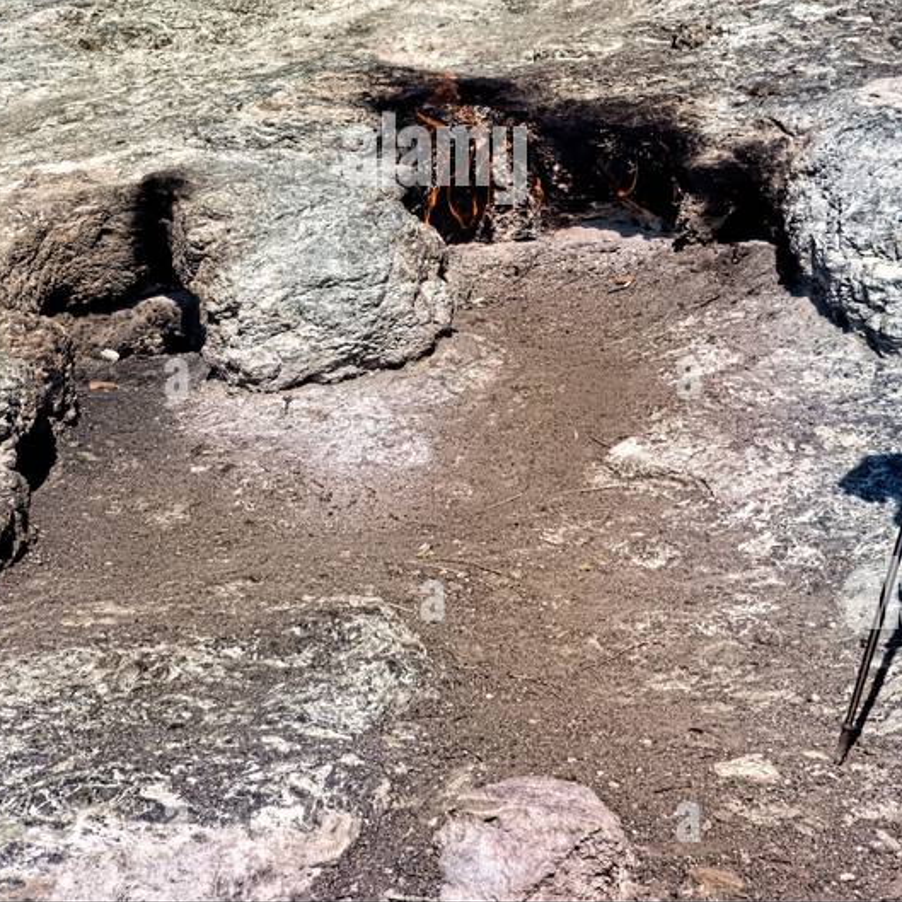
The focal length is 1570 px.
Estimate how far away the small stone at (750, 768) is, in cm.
336.9
